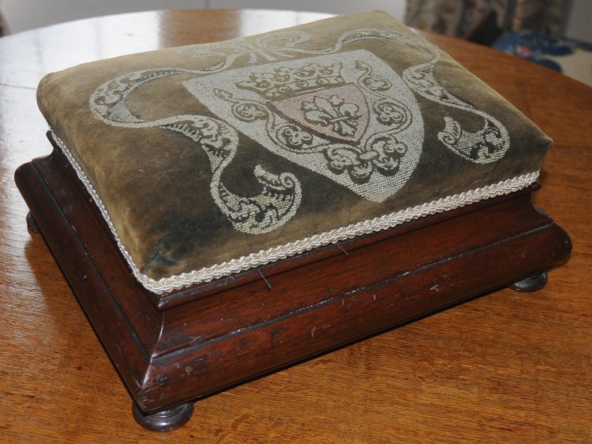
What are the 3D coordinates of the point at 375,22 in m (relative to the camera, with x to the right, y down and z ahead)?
(0.12, -0.31, 1.05)

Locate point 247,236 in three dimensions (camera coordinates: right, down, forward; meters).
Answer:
(-0.05, 0.01, 0.69)

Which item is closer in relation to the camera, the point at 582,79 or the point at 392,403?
the point at 392,403

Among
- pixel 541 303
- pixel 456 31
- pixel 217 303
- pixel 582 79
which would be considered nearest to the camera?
pixel 217 303

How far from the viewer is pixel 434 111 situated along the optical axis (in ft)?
2.73

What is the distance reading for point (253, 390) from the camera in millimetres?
794

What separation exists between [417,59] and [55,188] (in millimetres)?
522

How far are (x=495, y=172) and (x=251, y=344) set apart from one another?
14.3 inches

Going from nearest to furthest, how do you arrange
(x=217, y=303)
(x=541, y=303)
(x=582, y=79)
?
(x=217, y=303) < (x=541, y=303) < (x=582, y=79)

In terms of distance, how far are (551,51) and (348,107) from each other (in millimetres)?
1361

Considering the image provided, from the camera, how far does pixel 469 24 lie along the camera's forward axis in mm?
2455

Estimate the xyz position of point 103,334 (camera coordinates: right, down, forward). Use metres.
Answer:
(-0.21, 0.12, 0.75)

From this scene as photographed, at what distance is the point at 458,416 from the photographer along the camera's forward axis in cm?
77

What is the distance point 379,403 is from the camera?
2.57 ft

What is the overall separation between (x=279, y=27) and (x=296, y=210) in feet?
2.91

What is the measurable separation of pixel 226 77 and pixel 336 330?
0.34 meters

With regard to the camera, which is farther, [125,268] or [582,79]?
[582,79]

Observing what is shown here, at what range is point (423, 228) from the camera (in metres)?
0.83

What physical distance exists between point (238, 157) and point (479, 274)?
0.36 meters

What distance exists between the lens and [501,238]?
887 millimetres

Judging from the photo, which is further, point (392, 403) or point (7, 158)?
point (7, 158)

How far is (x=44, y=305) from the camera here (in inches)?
34.6

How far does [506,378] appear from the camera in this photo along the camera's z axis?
83 cm
